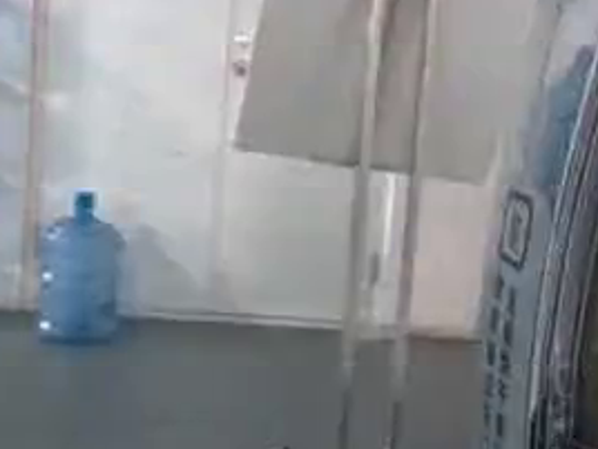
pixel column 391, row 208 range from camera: 2.4 metres
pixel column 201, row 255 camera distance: 2.5 metres
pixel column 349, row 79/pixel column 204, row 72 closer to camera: pixel column 349, row 79
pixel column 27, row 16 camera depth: 2.5 metres
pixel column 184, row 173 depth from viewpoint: 2.5 metres
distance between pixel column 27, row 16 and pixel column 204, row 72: 0.6 metres
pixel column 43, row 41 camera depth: 2.5 metres
